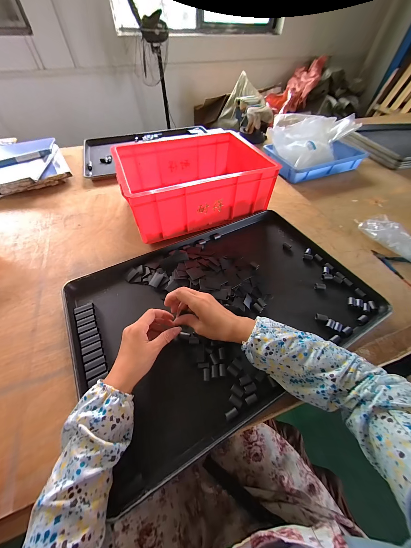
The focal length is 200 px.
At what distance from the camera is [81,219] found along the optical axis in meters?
0.62

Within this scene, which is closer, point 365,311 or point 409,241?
point 365,311

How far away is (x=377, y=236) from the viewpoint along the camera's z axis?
1.998ft

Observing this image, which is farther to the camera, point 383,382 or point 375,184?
point 375,184

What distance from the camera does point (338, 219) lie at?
657 millimetres

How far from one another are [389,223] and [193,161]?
2.093 ft

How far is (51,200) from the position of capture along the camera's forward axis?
0.68m

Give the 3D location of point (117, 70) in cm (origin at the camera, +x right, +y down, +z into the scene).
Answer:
(-88.0, -204.1, 199.4)

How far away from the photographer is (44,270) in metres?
0.49

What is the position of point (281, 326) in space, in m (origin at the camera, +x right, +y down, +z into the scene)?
(0.129, 0.089, 0.339)

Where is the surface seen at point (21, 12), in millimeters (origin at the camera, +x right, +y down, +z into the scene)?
(-1465, -2078, 1584)

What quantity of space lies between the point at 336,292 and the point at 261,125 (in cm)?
88.0

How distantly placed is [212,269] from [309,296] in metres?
0.23

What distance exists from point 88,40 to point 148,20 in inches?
26.97

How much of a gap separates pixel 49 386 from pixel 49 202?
0.60m

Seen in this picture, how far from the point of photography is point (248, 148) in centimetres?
61.7

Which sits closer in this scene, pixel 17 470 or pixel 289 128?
pixel 17 470

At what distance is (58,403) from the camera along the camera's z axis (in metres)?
0.33

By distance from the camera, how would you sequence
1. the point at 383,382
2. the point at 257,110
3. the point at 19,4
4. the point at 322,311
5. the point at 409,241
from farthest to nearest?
the point at 19,4
the point at 257,110
the point at 409,241
the point at 322,311
the point at 383,382

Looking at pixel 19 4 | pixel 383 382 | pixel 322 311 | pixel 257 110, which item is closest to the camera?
pixel 383 382

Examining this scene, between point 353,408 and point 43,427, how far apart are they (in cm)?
46.1

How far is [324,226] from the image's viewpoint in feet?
2.05

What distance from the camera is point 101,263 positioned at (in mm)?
510
